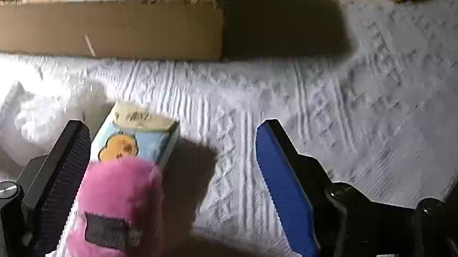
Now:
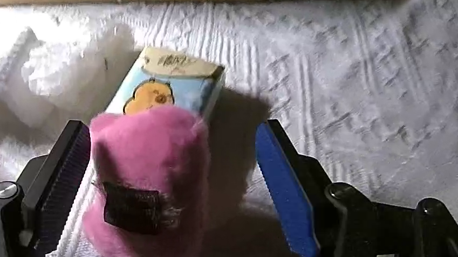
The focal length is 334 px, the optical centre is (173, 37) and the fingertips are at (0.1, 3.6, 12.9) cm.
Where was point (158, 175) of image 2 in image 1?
[124, 207]
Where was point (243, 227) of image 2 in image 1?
[192, 248]
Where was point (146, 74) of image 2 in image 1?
[116, 127]
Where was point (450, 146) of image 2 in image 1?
[373, 187]
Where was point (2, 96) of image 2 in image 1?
out of view
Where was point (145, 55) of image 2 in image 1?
[116, 111]
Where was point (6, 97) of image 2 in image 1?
[1, 141]
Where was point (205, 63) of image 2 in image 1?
[164, 119]
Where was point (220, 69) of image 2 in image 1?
[176, 124]
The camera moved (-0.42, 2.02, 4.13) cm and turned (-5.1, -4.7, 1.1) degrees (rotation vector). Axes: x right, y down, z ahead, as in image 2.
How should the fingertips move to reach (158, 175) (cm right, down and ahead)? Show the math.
Same point in image 1: (124, 207)
Lens distortion: too large to triangulate
Estimated depth: about 10.0 cm
Right of the camera: about -0.5 cm
Down from the camera: about 4.4 cm
From the fingertips = (right, down, depth) - fingertips = (-0.5, 4.4, 10.0) - (0.1, 3.6, 12.9) = (-0.6, 0.8, -2.9) cm
If I closed now, would that point be between the fingertips? maybe
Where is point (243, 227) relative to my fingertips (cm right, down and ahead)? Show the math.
Same point in image 1: (192, 248)
Lens distortion: too large to triangulate
Estimated depth: about 12.6 cm
Right of the camera: about 3.1 cm
Down from the camera: about 8.3 cm
From the fingertips = (right, down, depth) - fingertips = (3.1, 8.3, 12.6) - (0.1, 3.6, 12.9) = (3.0, 4.7, -0.3) cm
If I closed now, would that point be between the fingertips? no
